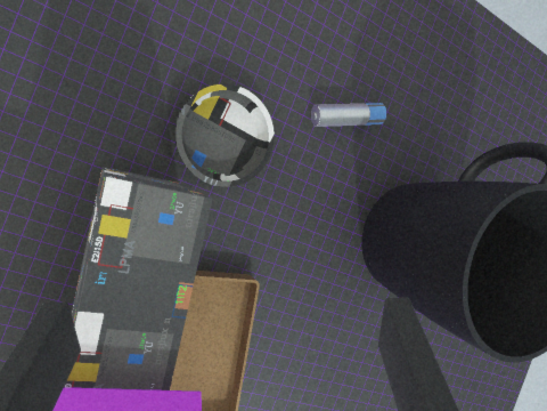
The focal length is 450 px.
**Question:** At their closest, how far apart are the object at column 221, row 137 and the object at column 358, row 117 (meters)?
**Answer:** 0.032 m.

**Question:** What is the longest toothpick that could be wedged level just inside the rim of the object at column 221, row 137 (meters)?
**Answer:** 0.052 m.

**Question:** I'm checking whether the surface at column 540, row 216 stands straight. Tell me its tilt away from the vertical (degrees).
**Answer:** 3 deg.

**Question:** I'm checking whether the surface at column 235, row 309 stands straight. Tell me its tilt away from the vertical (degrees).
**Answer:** 90 deg.

